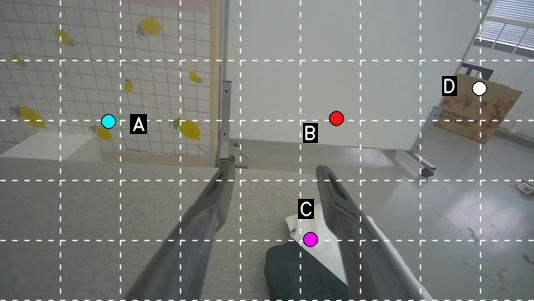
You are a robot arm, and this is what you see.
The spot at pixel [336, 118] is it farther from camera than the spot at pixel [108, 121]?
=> Yes
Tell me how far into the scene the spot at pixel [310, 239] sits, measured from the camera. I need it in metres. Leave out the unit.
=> 0.245
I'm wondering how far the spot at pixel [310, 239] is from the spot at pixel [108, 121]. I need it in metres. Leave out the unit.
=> 0.891
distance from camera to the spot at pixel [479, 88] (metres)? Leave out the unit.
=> 1.639
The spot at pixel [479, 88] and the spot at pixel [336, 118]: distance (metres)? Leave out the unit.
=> 1.566
